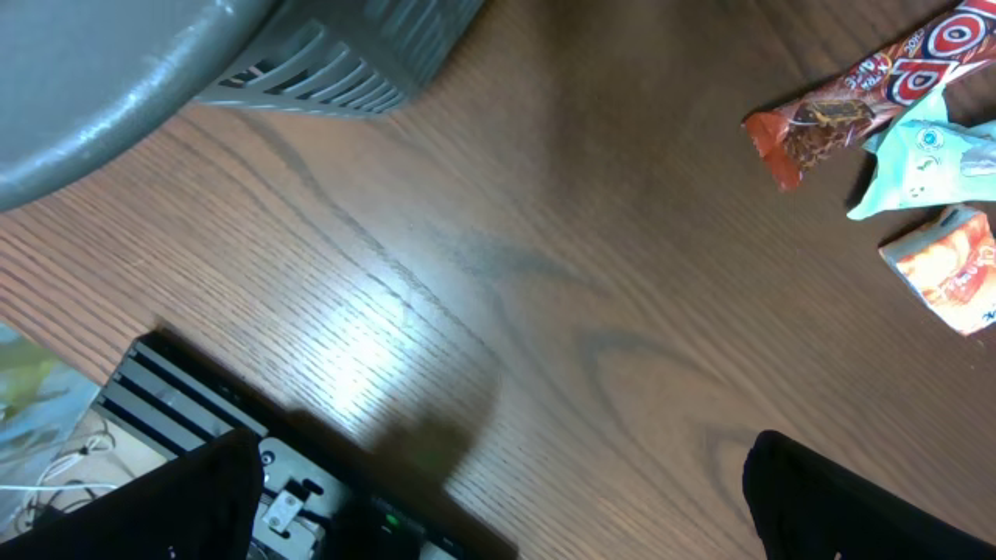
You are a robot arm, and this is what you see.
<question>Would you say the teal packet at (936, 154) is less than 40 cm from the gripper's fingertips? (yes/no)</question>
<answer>yes</answer>
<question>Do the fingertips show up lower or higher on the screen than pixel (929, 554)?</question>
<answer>higher</answer>
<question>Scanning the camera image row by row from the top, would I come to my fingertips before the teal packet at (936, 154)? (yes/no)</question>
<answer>no</answer>
